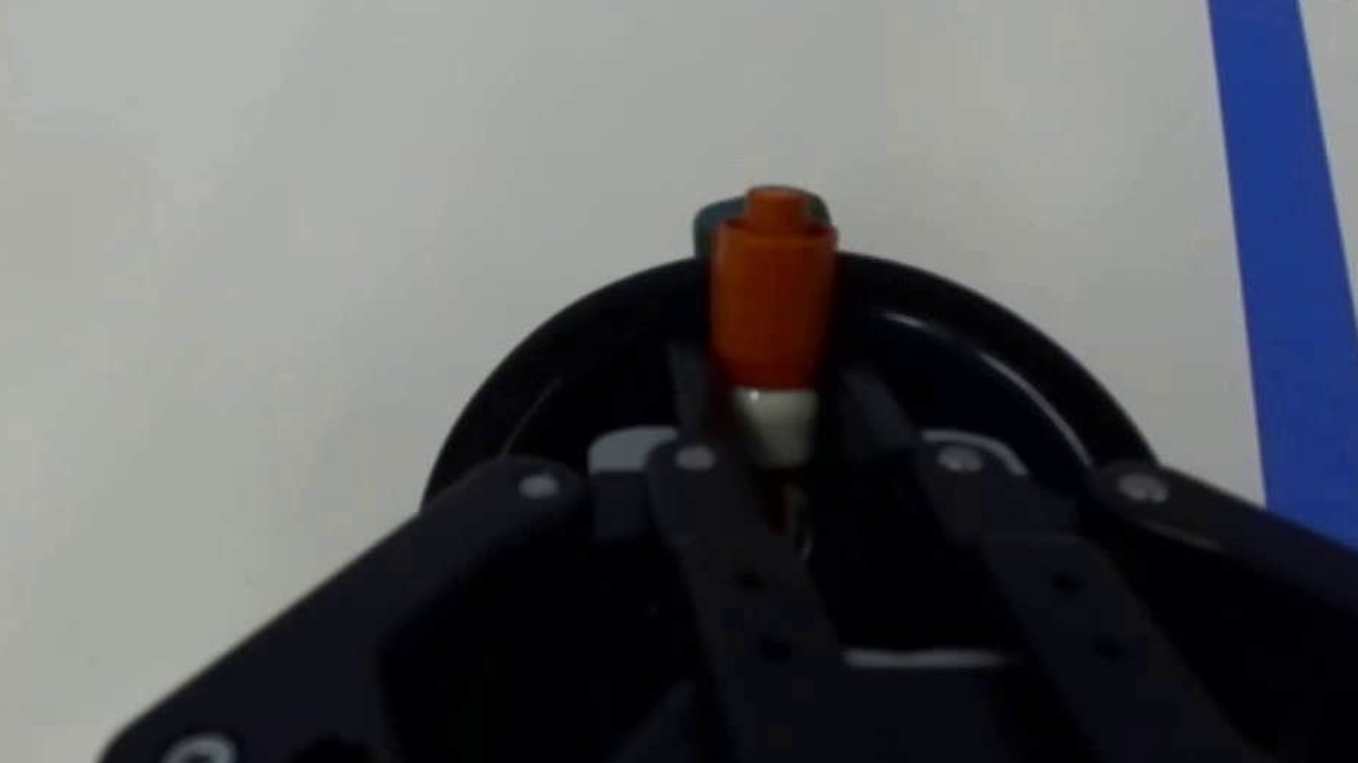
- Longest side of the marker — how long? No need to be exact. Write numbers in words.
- Four centimetres
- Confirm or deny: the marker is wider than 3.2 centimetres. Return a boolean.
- False
